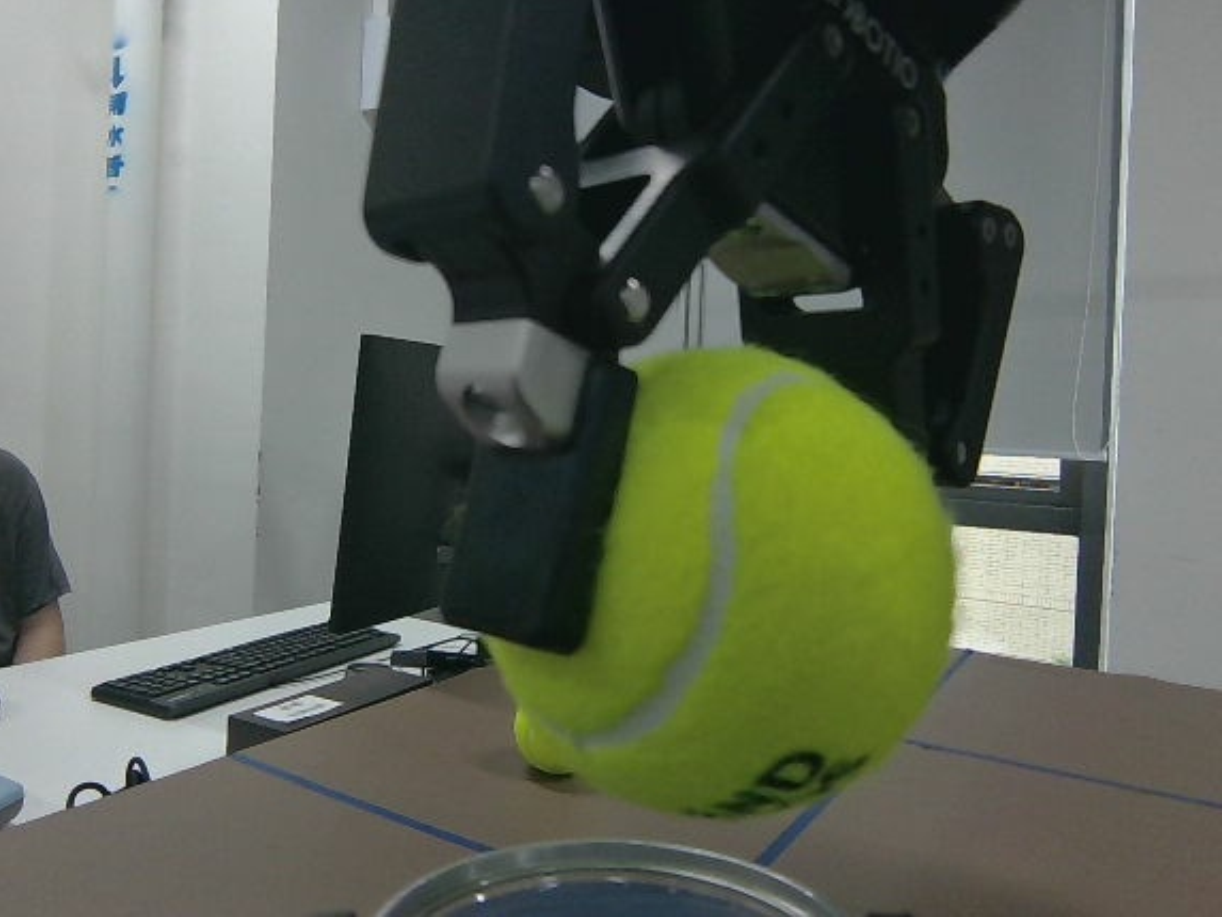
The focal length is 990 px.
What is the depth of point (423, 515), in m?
1.162
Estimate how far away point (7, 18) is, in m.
2.367
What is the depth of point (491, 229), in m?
0.116
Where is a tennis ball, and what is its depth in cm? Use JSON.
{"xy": [760, 655], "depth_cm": 12.2}
